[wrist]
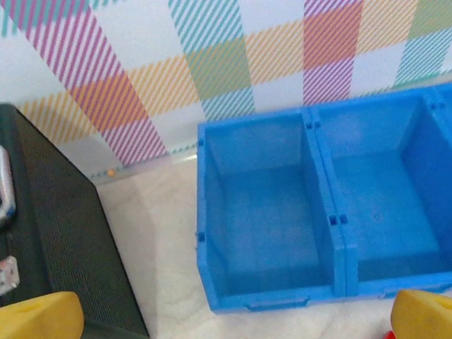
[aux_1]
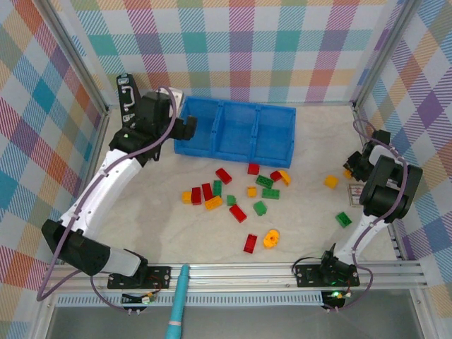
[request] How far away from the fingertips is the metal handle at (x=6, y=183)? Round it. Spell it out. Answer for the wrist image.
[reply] Twenty-eight centimetres.
